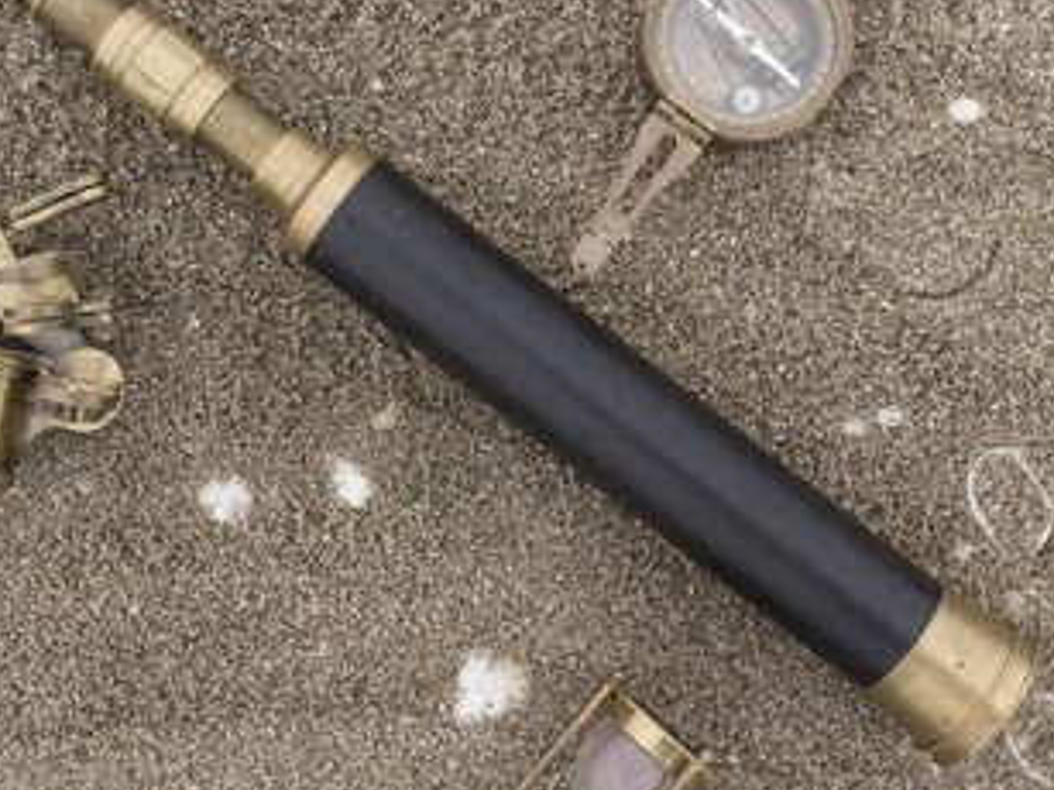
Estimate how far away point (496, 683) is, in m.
0.59
